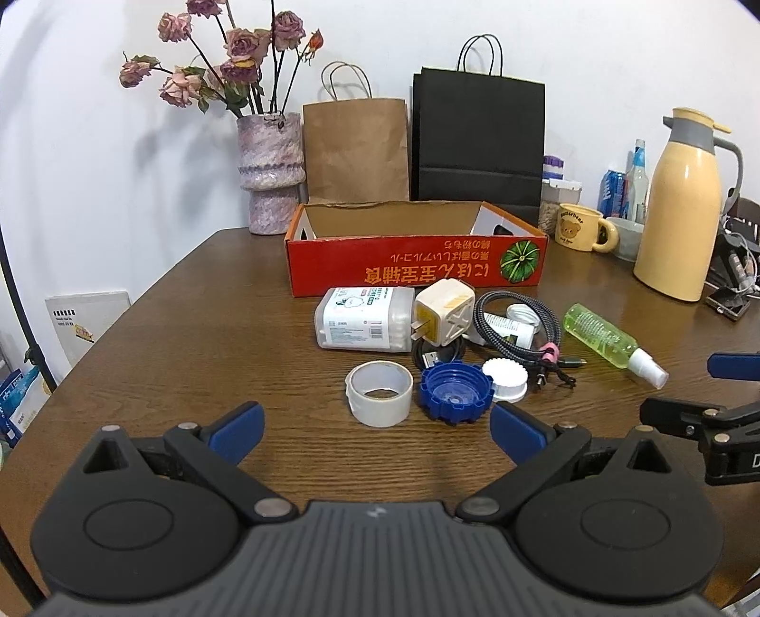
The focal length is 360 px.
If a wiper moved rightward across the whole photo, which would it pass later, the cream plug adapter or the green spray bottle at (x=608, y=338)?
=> the green spray bottle
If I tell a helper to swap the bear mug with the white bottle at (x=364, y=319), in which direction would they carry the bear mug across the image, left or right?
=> left
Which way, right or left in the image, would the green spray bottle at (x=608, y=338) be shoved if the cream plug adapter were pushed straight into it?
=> right
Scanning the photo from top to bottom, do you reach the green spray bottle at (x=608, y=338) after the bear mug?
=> yes
